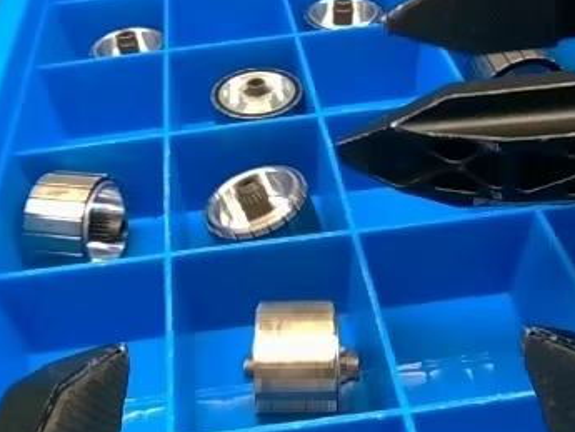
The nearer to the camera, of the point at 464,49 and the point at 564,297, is the point at 564,297.
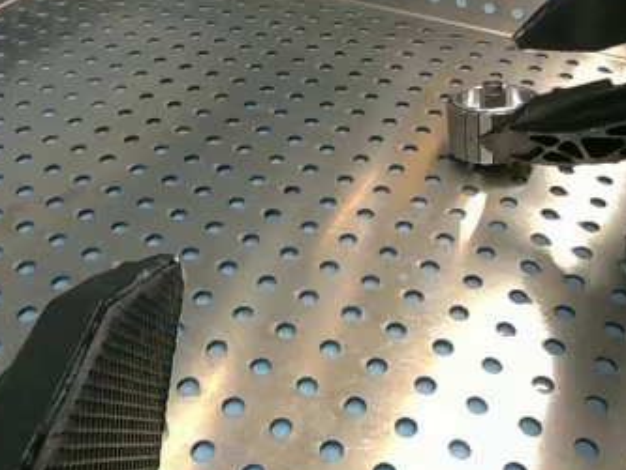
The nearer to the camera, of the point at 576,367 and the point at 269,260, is the point at 576,367.
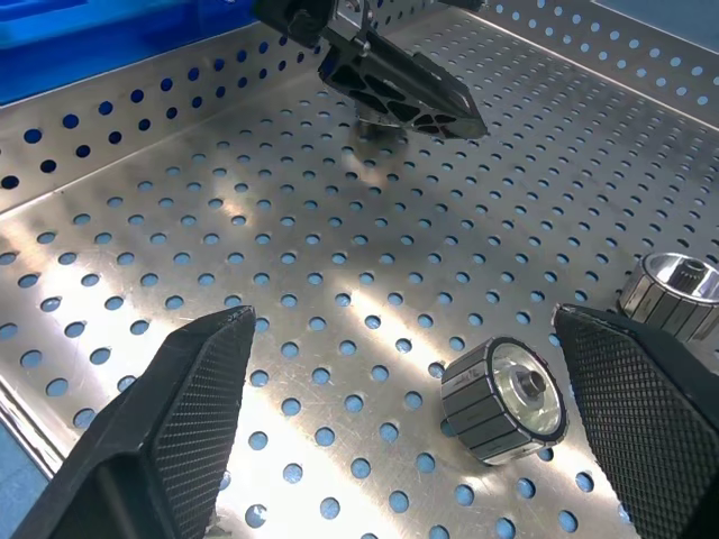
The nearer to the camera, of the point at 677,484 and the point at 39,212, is the point at 677,484.
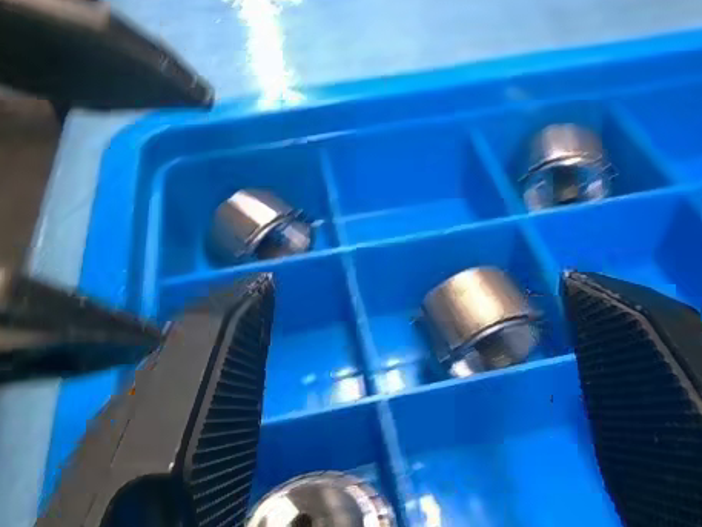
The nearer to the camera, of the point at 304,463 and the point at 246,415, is the point at 246,415.
